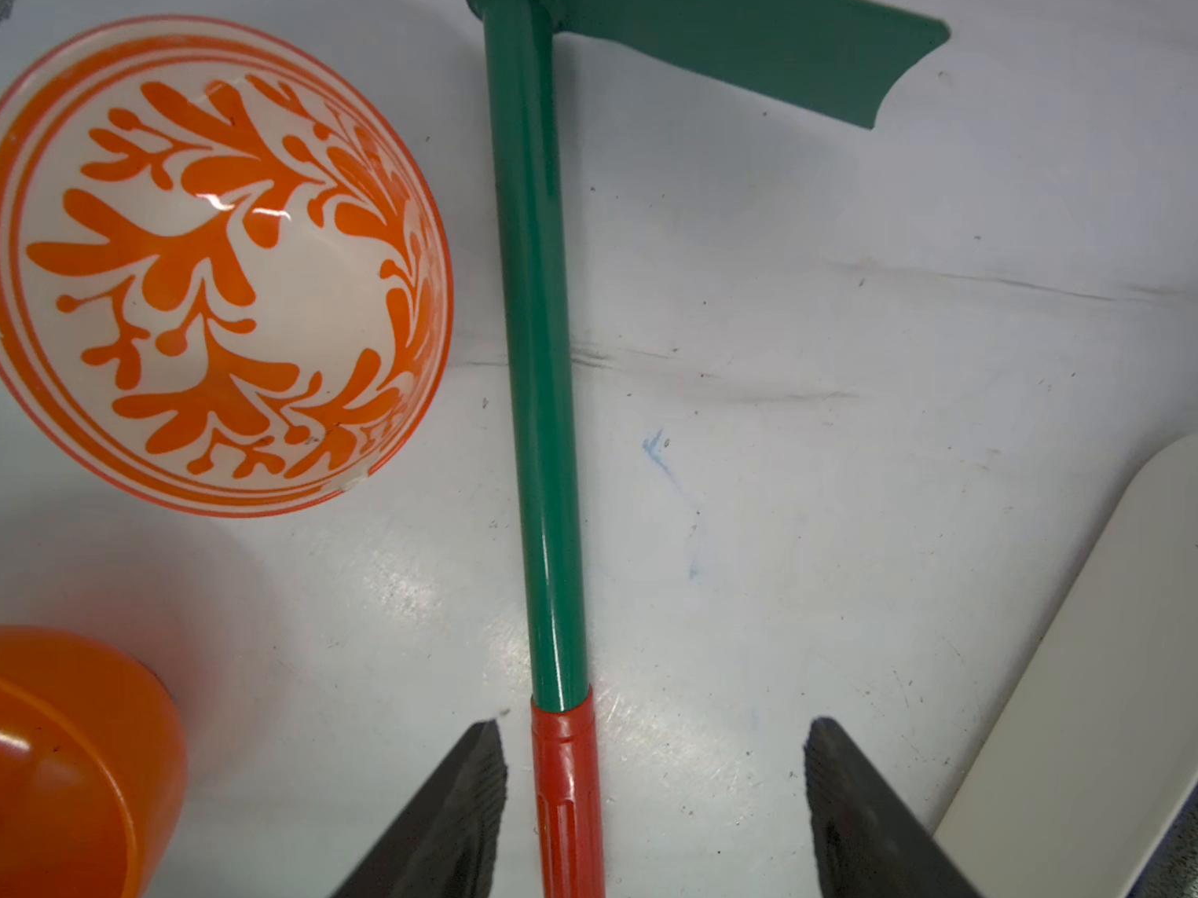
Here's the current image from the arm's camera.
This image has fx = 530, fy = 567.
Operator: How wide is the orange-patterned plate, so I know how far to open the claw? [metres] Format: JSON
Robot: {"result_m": 0.111}
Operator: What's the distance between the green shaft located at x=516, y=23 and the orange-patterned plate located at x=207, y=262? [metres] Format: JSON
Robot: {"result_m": 0.115}
